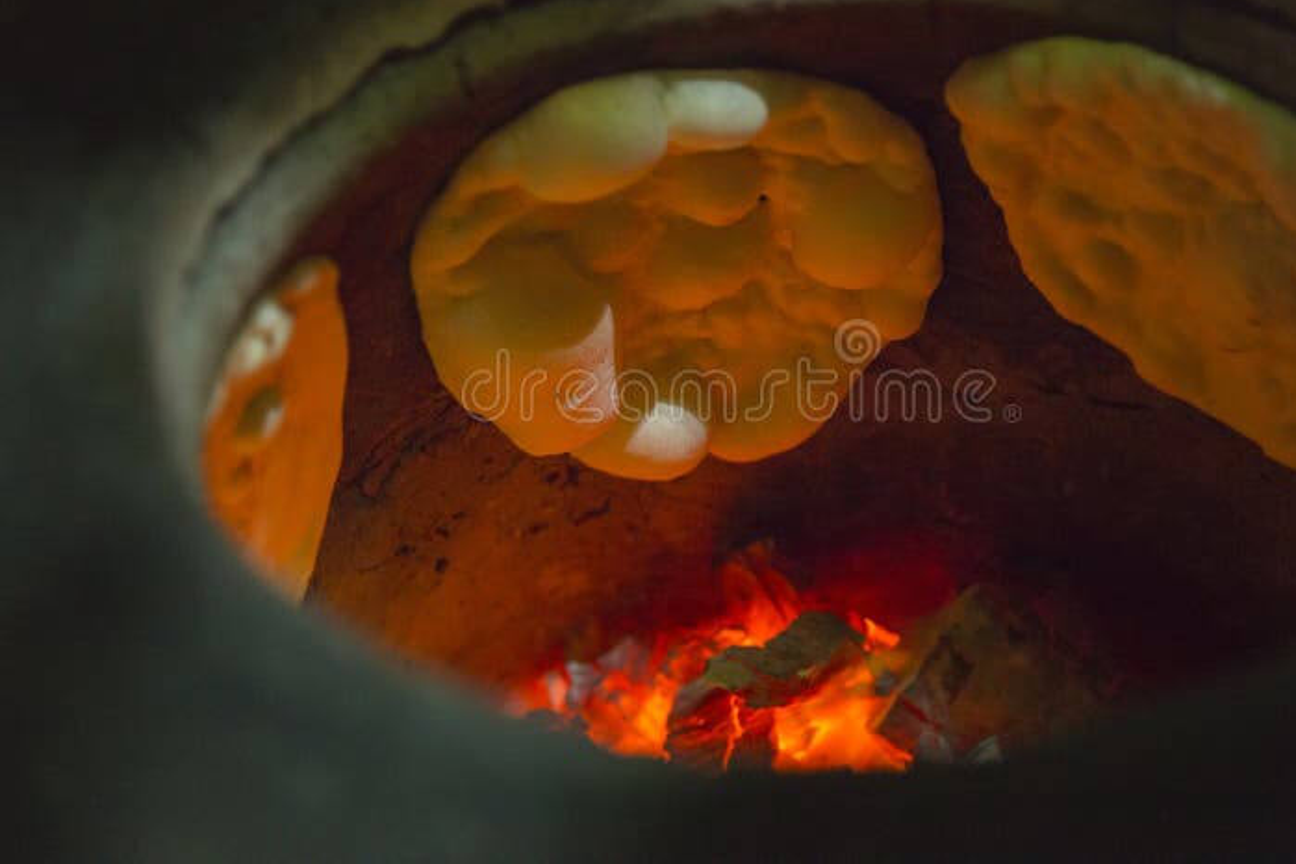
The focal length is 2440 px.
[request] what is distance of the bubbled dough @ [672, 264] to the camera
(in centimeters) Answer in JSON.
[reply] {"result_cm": 112.1}
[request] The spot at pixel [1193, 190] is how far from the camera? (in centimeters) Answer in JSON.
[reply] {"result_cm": 104.2}
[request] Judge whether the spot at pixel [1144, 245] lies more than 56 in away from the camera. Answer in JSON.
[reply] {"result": false}
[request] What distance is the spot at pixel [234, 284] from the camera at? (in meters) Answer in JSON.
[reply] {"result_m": 0.950}
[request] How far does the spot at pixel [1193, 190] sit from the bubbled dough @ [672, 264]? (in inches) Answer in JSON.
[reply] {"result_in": 9.4}
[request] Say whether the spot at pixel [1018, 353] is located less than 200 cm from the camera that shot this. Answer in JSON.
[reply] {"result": true}
